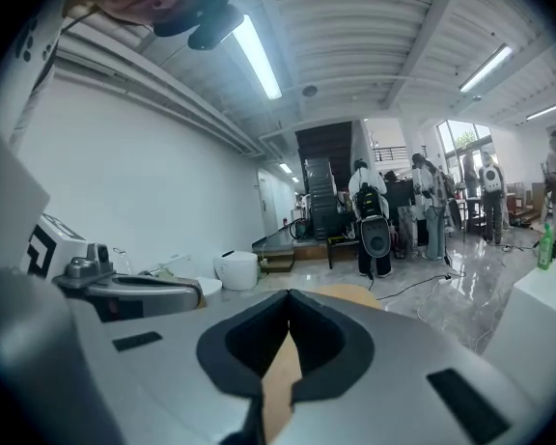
How far back from the lens is point x=367, y=174? Report lengths in m. Leave out the unit. -> 1.48
Depth reading at point x=400, y=289? Report lengths in m. Leave out the unit. -> 1.17
How distant is point x=342, y=115 from point x=256, y=247? Report lengths in m. Leave out the unit. -> 3.18
I'd like to know the distance between point x=213, y=119 and point x=400, y=289. Report lengths in m. Leave out the unit. -> 3.23
Report the point-to-point distance between point x=367, y=174 and point x=397, y=187. Report lengths in m. Leave out the unit. -> 1.45
Point x=308, y=255 — depth? Report lengths in m. Leave out the unit. -> 2.66
Looking at this photo, what's the depth of point x=342, y=115? Report lengths in m. Leave out the unit. -> 2.14
